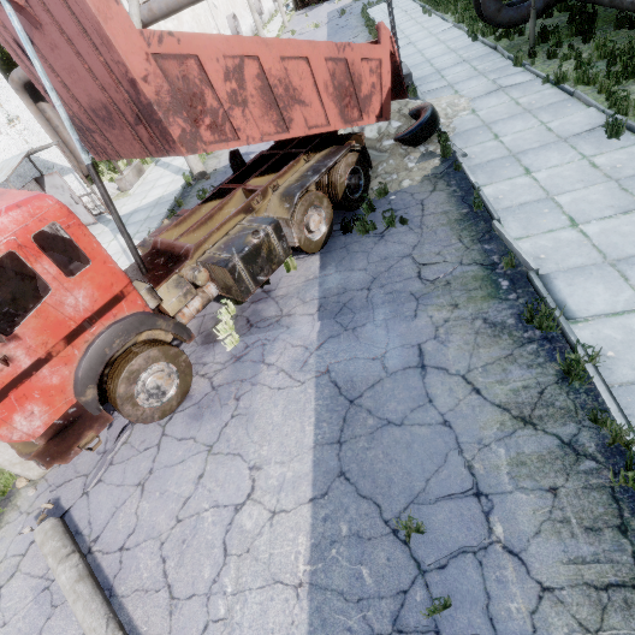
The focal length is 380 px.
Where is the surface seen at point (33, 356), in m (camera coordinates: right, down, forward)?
(-3.37, 0.46, 4.41)

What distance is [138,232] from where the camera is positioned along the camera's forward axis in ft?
41.1

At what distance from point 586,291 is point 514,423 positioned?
2326 mm

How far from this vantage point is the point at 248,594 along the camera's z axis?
13.8 ft

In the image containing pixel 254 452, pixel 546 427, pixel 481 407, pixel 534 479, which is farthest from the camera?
pixel 254 452

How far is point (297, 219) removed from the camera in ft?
24.4

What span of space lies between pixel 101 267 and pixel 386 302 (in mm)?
4351

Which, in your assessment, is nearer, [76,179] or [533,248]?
[533,248]

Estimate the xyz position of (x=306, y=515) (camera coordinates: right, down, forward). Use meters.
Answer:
(-0.15, 2.29, 4.58)

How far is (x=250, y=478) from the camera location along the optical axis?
5.12 m

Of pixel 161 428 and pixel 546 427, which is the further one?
pixel 161 428

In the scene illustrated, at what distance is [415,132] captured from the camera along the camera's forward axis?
9.70 metres

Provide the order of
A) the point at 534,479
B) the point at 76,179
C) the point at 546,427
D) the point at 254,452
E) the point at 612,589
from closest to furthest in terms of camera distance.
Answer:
the point at 612,589 → the point at 534,479 → the point at 546,427 → the point at 254,452 → the point at 76,179

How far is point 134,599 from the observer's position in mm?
4507

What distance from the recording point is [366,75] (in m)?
7.73

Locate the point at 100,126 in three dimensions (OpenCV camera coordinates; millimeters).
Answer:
(-3510, -3082, 5911)

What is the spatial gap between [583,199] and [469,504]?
5.72 metres

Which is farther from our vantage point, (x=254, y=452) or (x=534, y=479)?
(x=254, y=452)

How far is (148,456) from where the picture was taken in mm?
5880

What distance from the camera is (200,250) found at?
6.67m

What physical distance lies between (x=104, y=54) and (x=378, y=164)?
6.85 metres

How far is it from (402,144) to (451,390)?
24.0ft

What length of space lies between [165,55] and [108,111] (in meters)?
1.40
